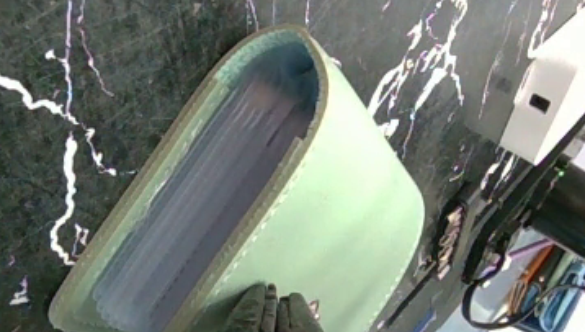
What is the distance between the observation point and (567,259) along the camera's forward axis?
0.908 m

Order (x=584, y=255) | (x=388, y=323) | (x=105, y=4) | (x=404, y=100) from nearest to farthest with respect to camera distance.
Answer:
(x=105, y=4) < (x=404, y=100) < (x=388, y=323) < (x=584, y=255)

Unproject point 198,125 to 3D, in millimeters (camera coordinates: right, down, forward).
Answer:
(-18, -8, 139)

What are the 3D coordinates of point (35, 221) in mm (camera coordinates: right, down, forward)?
(-44, 10, 120)

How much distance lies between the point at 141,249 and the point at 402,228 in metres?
0.067

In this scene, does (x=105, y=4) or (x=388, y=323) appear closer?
(x=105, y=4)

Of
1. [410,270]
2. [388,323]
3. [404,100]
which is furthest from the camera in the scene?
[388,323]

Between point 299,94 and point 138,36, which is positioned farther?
point 299,94

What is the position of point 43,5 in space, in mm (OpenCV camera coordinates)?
(-35, -22, 99)

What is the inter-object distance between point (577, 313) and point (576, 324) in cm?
3.8

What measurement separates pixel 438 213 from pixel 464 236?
0.092 meters

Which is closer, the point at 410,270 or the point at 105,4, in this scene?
the point at 105,4

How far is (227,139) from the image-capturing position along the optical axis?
0.139 meters

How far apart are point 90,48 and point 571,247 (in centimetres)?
52.7

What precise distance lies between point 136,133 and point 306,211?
0.035 meters

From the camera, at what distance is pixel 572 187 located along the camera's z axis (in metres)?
0.560

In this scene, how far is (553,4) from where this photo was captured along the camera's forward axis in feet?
1.069

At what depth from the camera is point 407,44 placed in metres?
0.211

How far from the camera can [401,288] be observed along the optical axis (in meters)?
0.384

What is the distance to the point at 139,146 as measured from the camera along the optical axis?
0.435ft

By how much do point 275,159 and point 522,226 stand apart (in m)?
0.489

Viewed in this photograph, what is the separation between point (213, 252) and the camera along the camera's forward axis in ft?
0.439

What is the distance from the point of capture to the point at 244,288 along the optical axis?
0.131 meters
